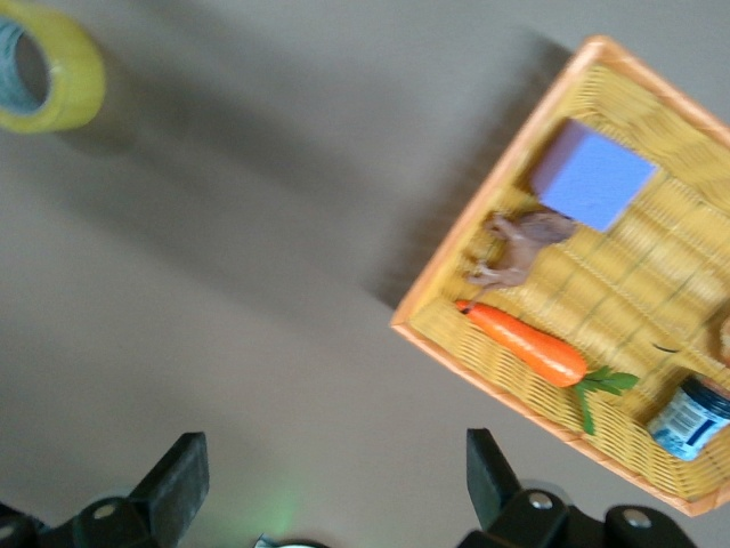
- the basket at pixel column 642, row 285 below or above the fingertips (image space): above
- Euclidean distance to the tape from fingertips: 0.417 meters
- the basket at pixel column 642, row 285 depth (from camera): 0.429 meters
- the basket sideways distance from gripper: right: 0.283 meters
